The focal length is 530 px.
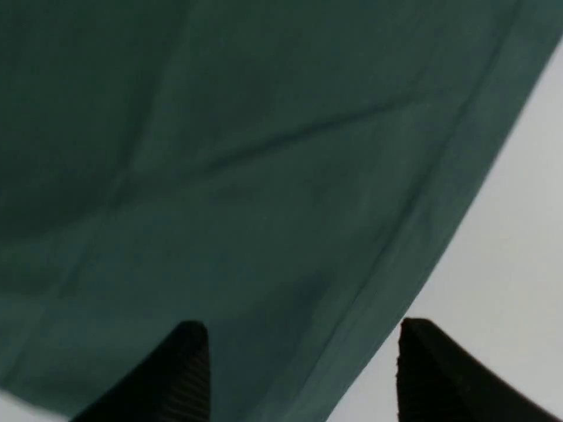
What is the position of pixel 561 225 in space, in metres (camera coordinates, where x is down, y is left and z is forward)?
(0.007, -0.125, 0.238)

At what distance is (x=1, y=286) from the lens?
24.4cm

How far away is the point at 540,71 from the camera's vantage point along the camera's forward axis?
22.7 cm

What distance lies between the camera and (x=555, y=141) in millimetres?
233

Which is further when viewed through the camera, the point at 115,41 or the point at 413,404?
the point at 115,41

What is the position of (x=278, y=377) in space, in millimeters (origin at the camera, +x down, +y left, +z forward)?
(82, 1, 261)

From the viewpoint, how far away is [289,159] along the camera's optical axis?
23.5cm

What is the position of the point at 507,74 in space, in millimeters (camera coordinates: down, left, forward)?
(-58, -96, 227)

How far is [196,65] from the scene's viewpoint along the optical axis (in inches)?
8.72

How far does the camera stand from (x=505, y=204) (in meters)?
0.24

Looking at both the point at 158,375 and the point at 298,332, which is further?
the point at 298,332

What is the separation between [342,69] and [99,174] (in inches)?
4.50

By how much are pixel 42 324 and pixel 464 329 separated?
7.82 inches

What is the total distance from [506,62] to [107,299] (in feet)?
0.67

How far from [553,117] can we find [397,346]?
12.6cm

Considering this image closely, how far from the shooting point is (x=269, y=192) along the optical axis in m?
0.24

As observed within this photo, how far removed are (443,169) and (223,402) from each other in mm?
153

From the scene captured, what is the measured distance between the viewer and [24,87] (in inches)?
8.85

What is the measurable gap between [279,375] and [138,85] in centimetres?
15.0

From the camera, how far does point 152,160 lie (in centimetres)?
23.2
